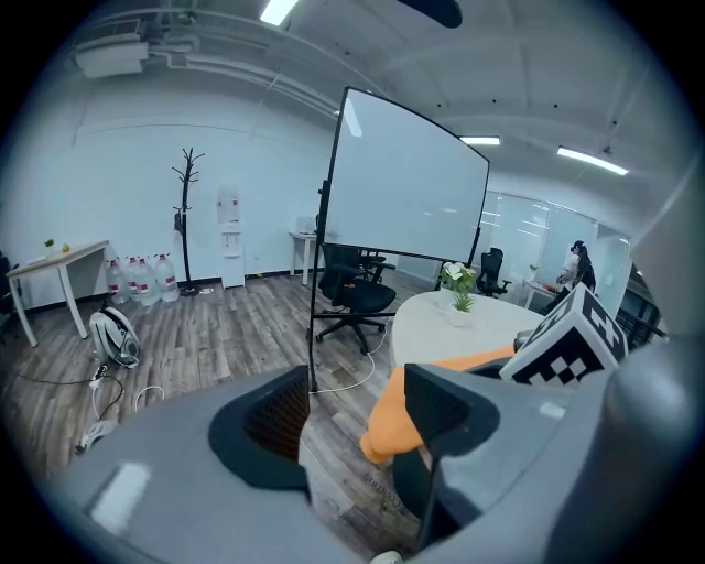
I'd like the distance from the camera to the point at (299,250).
A: 2.6 ft
B: 1.5 ft
C: 8.7 ft
D: 4.8 ft

C: 8.7 ft

The point at (228,180): more than 9 ft from the lens or not?
A: Yes
B: No

B: No

Give the depth of the point at (492,204) relative to the camera.
A: 38.6 ft
B: 8.9 ft
C: 18.5 ft
D: 4.3 ft

B: 8.9 ft

Give the depth of the point at (307,153) relative to the camera.
A: 17.5 ft
B: 11.1 ft
C: 7.1 ft
D: 4.5 ft

C: 7.1 ft

What's the distance to the point at (370,227) from the camera position?
A: 2.9 ft
B: 4.9 ft

A: 2.9 ft

What distance is the point at (308,173) from the camera at?
A: 7.5 ft
B: 3.7 ft
C: 1.8 ft

A: 7.5 ft

What's the camera depth reading for the point at (321,131)?
A: 19.7 ft
B: 11.7 ft
C: 6.9 ft

C: 6.9 ft

What's the spatial distance between the point at (307,153) and the point at (321,131)?
A: 0.6 ft
B: 2.7 ft
C: 1.6 ft
D: 0.9 ft

C: 1.6 ft

